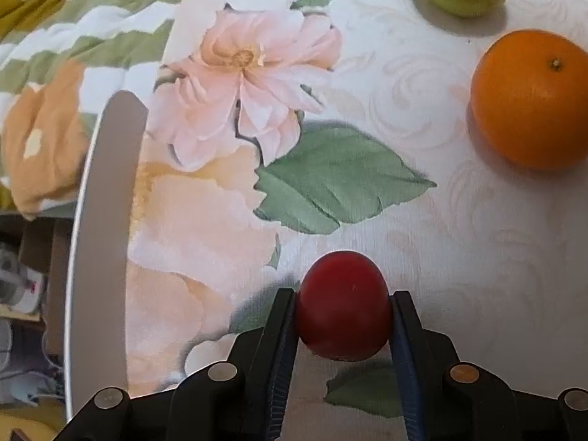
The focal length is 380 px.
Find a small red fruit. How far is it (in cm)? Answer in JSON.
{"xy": [341, 304], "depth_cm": 10.2}
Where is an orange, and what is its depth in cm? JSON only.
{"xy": [541, 96], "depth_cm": 11.5}
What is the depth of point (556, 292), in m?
0.133
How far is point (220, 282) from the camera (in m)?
0.143
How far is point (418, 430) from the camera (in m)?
0.066
